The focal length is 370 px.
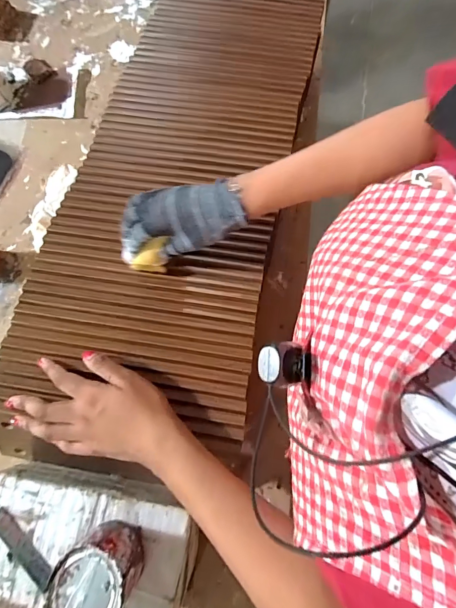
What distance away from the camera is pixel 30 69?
670 mm

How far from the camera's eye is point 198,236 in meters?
0.40

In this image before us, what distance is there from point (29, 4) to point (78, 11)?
118 mm

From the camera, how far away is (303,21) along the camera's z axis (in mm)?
590

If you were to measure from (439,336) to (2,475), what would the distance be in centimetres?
45.8

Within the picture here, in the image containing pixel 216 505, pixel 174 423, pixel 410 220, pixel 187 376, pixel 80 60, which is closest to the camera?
pixel 410 220

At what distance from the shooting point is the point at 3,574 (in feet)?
1.31

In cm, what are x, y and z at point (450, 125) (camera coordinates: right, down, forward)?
(13.3, -10.8, 20.9)

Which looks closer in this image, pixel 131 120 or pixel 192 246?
pixel 192 246

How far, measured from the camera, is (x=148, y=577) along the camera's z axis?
0.40 metres

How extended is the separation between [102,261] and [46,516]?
0.28m

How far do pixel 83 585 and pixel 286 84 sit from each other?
2.179ft

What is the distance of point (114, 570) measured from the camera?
0.33 metres

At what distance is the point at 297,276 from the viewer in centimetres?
58.6

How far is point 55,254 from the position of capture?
47.7 cm

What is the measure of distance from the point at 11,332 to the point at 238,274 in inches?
11.34

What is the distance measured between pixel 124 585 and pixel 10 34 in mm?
956

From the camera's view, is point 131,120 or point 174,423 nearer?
point 174,423

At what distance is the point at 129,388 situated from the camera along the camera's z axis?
0.39 meters

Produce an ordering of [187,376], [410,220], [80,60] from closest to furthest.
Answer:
[410,220], [187,376], [80,60]

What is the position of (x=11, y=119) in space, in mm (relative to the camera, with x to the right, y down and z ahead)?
(-415, -355, 652)

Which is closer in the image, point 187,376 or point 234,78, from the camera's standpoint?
point 187,376

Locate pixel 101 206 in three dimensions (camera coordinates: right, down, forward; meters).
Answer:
(-0.177, -0.140, 0.497)
